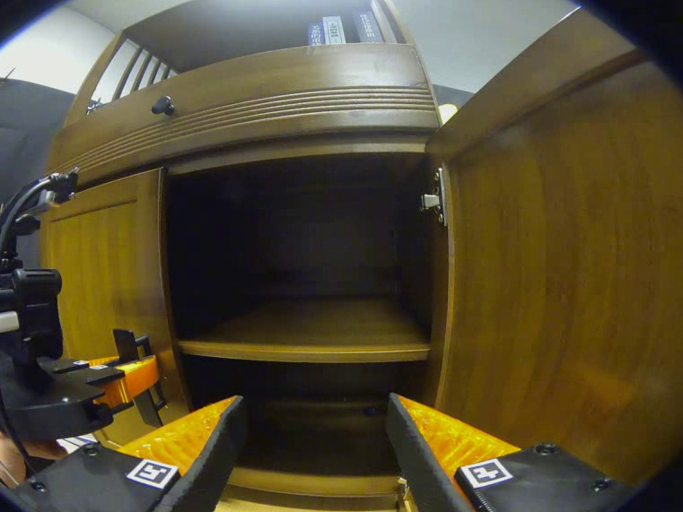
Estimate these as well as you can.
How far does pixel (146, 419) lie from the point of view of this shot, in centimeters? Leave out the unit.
22.0
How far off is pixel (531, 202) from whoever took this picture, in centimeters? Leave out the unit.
11.2
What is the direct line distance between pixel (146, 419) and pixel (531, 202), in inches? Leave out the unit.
16.0
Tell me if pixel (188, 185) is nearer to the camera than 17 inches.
Yes.
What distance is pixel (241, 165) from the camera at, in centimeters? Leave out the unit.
25.1
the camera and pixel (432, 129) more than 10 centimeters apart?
Yes.
